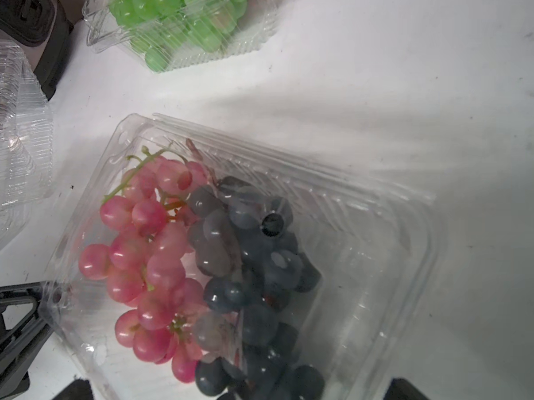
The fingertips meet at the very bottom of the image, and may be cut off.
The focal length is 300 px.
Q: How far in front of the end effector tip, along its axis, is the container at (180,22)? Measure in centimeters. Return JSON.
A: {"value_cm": 18.5}
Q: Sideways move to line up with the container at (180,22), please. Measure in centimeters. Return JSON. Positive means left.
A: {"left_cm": 4.3}
